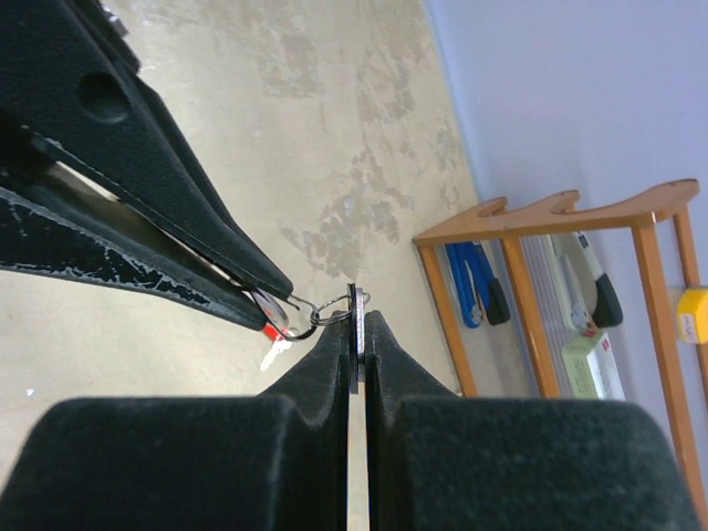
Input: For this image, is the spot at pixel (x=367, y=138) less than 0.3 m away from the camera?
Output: nope
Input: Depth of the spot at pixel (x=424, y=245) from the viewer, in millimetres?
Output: 580
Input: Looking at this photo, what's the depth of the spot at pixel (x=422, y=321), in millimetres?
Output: 611
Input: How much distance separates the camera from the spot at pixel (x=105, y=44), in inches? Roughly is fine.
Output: 4
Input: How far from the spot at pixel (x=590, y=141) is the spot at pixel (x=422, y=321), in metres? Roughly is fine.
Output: 0.33
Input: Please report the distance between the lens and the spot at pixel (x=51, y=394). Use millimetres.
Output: 361
